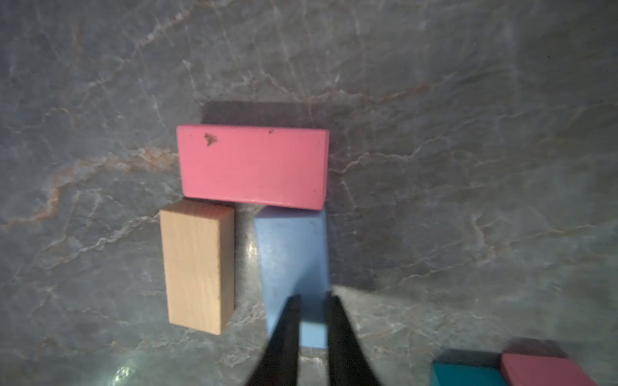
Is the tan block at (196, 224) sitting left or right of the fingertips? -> left
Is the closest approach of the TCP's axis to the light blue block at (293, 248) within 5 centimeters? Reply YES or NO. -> YES
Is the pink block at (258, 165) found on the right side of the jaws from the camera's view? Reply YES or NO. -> NO
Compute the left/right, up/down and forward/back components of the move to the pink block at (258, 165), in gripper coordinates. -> left 2.1 centimeters, up 5.8 centimeters, forward 1.7 centimeters
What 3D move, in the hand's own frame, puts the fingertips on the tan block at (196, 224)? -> left 5.1 centimeters, up 3.1 centimeters, forward 1.7 centimeters
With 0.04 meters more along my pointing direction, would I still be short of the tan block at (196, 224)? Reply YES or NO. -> NO
